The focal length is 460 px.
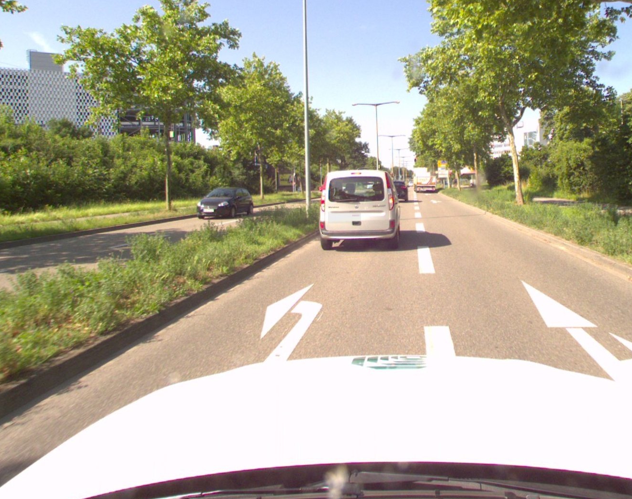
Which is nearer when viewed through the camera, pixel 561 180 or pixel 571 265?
pixel 571 265

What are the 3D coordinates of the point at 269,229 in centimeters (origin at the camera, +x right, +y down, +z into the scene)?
(-100, -48, 1105)

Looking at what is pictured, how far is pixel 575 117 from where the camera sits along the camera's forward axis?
21389 mm

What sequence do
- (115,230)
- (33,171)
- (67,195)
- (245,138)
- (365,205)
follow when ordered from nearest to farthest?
(365,205) < (115,230) < (33,171) < (67,195) < (245,138)

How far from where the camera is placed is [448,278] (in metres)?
7.00

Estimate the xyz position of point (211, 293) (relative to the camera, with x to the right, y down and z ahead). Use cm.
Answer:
(-137, 55, 681)

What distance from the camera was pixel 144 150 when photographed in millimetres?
51588

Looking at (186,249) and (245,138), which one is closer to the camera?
(186,249)

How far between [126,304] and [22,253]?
28.0ft

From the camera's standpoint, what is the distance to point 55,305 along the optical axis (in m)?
5.29

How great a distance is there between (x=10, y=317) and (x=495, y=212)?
659 inches

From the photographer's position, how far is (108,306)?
5093 mm

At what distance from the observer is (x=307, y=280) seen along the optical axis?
7.38m

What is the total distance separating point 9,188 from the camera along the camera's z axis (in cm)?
2951

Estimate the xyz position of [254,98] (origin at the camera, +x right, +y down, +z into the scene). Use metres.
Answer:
(-4.85, -12.05, 37.34)

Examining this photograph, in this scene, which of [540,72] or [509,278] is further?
[540,72]

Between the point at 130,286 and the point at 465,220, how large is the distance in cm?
1350

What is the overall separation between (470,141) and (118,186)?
28862 mm

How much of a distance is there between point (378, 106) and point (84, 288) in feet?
156

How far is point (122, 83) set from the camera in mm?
22904

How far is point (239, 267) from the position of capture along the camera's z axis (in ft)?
26.5

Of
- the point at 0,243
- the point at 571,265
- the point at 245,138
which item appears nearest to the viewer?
the point at 571,265

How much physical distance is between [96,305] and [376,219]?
223 inches
